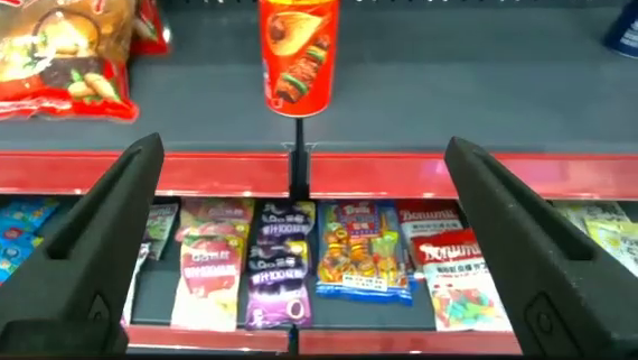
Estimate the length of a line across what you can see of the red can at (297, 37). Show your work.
Real size ≈ 6.3 cm
Edge pixels: (261, 37), (337, 37)
Size in pixels = 337 - 261 = 76 px
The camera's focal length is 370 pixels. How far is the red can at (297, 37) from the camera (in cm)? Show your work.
Distance = focal length · real size / size in pixels = 370 · 6.3 / 76 = 30.7 cm
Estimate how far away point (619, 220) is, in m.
0.72
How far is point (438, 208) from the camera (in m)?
0.75
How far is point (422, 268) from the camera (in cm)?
65.4
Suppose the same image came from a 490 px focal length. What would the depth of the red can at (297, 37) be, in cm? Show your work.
Distance = focal length · real size / size in pixels = 490 · 6.3 / 76 = 40.6 cm
